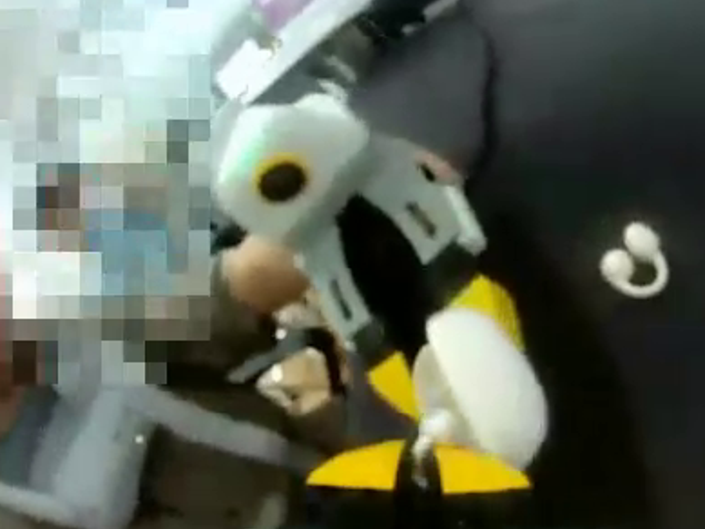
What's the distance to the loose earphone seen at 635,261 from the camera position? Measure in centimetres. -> It's roughly 12.5 centimetres from the lens.
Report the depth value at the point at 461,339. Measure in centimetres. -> The depth is 10.7 centimetres.
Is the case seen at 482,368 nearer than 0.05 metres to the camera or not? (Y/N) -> N.
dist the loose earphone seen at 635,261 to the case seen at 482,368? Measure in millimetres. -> roughly 88 millimetres
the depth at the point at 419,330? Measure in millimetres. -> Around 164 millimetres.
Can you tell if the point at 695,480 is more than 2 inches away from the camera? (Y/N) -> Y.
